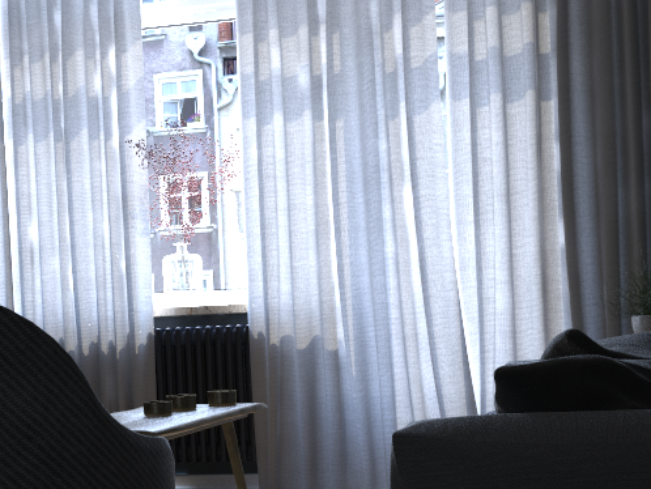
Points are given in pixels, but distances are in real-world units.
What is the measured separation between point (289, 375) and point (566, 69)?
1.68m

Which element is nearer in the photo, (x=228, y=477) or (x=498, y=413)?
(x=498, y=413)

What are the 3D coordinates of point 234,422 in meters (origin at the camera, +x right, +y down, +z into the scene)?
(-0.39, 0.77, 4.97)

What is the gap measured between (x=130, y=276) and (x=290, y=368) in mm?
813

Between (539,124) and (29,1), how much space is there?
2295mm

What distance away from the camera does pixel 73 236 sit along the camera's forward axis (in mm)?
5112

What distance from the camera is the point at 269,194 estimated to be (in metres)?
4.92

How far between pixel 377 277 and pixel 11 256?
1.67 metres

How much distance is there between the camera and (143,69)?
5.15m

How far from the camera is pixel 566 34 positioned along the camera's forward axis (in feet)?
15.3

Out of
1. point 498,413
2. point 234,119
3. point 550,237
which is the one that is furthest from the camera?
point 234,119

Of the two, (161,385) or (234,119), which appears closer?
(161,385)

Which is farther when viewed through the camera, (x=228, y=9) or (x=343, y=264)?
(x=228, y=9)

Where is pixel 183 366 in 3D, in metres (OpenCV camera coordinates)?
(-0.62, 0.54, 5.07)

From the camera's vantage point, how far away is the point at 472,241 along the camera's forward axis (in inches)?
187

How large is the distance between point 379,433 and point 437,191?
1.02 metres

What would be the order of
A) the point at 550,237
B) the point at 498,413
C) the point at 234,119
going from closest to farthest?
the point at 498,413, the point at 550,237, the point at 234,119

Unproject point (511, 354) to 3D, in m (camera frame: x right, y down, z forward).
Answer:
(0.76, 0.45, 4.70)

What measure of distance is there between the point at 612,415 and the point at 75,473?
28.7 inches

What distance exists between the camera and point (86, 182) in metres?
5.16

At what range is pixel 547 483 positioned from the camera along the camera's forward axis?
57.2 inches

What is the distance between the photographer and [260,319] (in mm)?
4939

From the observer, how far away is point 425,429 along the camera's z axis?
1.54m
